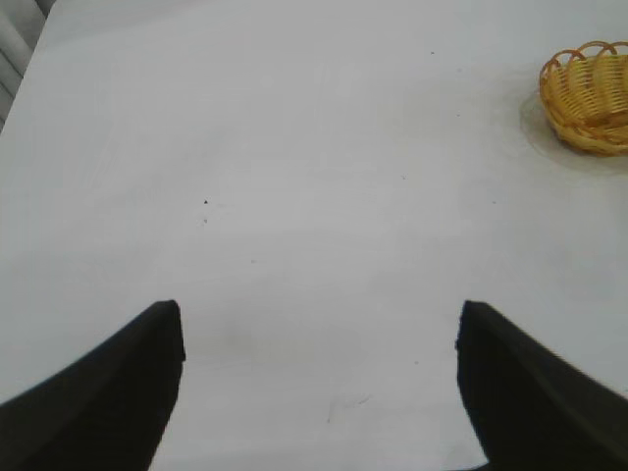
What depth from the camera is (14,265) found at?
0.396 m

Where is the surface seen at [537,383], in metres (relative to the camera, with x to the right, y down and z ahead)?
(0.036, 0.027, 0.085)

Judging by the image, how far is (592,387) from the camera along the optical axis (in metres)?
0.084

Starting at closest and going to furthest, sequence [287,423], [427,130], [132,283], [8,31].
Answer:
[287,423]
[132,283]
[427,130]
[8,31]

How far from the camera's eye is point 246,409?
326 millimetres

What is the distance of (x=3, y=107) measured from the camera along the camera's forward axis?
1.981 feet

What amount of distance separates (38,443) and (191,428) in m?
0.278

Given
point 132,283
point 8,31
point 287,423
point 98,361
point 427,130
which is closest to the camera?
point 98,361

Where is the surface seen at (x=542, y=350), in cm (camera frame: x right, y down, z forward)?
(4.2, 2.4, 9.7)

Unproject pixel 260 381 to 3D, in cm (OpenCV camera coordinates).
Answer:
(-3.9, 10.5, 33.6)

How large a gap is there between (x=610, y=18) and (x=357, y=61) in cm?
28.2

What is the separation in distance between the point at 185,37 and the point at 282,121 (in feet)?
0.572

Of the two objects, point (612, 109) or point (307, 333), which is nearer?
point (307, 333)

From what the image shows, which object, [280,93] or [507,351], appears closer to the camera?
[507,351]

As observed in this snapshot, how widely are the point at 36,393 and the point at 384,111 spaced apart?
43.4 centimetres

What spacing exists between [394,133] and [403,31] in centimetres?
15.4

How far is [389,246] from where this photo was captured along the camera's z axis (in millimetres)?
392

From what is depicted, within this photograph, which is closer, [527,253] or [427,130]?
[527,253]

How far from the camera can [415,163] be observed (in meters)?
0.441

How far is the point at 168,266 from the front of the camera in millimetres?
390

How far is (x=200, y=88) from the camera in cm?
50.8

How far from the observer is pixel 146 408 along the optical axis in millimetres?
102

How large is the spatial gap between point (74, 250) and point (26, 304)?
0.051 metres
